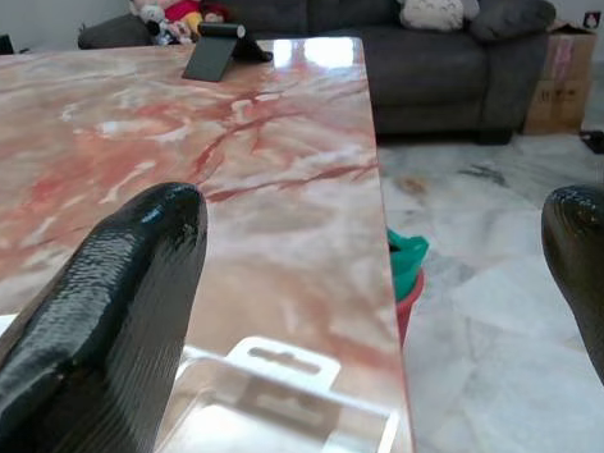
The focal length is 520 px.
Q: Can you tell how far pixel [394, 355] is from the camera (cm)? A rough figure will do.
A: 25 centimetres
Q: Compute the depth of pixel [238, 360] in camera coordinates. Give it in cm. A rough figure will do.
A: 25 centimetres
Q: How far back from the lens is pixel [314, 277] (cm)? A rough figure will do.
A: 31 centimetres
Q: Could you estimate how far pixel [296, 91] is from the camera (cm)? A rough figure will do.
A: 62 centimetres
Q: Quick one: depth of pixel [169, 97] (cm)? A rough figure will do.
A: 63 centimetres
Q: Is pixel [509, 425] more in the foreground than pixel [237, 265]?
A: no
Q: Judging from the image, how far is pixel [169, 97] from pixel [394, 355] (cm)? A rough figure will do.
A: 48 centimetres
